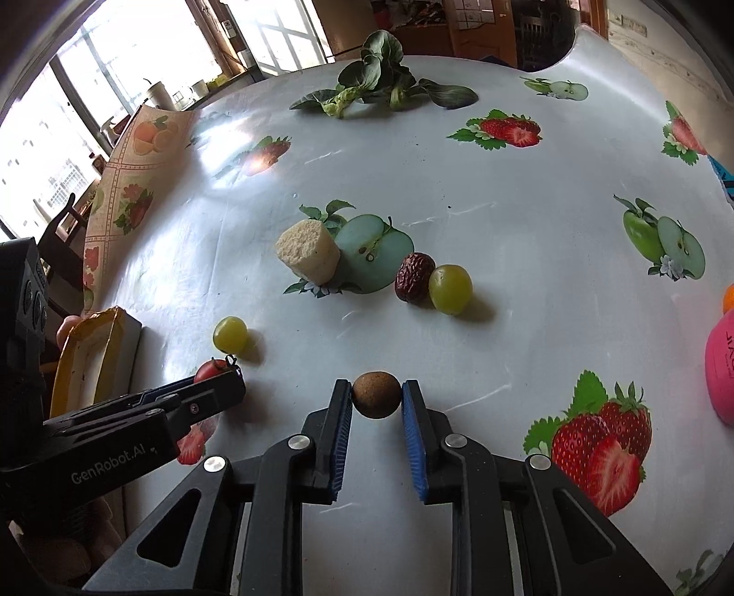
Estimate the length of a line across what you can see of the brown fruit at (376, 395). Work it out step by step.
Actual size ≈ 2.0 cm
Edges: (376, 371), (376, 419)
Size in the image = 419 - 371 = 48 px
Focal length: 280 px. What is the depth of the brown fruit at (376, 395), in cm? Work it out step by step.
Distance from the camera = focal length × actual size / size in the image = 280 × 2.0 / 48 = 11.7 cm
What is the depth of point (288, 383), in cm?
15.8
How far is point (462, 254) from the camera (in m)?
0.16
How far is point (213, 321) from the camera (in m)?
0.20
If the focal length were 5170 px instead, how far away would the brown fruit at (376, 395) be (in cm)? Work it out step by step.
Distance from the camera = focal length × actual size / size in the image = 5170 × 2.0 / 48 = 215.4 cm
